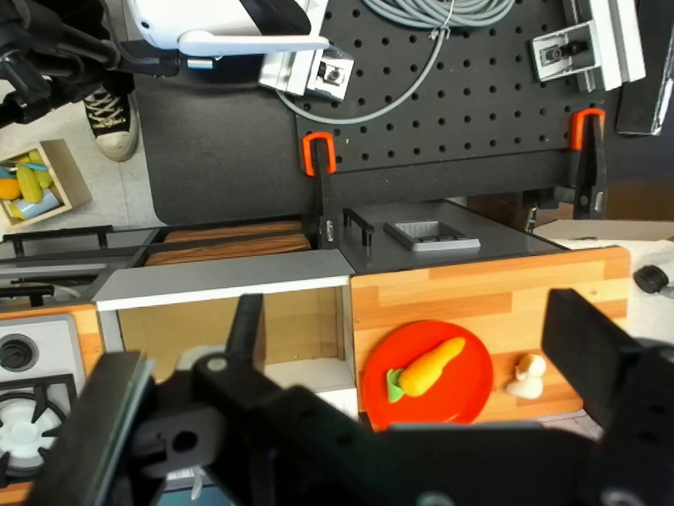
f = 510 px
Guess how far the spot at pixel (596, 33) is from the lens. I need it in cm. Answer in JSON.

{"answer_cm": 55.3}

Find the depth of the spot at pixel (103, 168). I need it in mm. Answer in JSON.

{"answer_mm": 1152}

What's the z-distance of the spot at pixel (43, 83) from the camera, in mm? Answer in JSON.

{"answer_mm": 279}

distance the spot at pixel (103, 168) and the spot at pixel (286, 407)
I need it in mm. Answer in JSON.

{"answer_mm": 1202}

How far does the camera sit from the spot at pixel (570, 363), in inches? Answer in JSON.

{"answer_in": 5.8}

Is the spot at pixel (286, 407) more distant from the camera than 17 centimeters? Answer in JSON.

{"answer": false}

